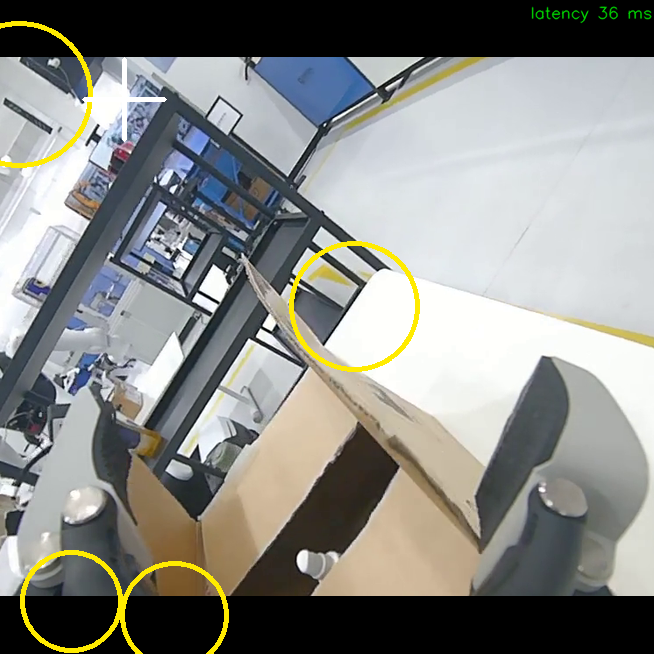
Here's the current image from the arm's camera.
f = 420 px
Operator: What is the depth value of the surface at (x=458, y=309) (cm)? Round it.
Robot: about 53 centimeters
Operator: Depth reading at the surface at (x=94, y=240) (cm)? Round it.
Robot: about 76 centimeters
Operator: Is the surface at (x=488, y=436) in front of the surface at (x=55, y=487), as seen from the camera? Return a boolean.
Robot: false
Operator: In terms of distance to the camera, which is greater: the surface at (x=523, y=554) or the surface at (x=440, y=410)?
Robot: the surface at (x=440, y=410)
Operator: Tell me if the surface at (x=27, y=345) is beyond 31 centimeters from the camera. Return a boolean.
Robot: true
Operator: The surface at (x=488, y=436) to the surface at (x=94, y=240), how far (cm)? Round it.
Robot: about 73 centimeters
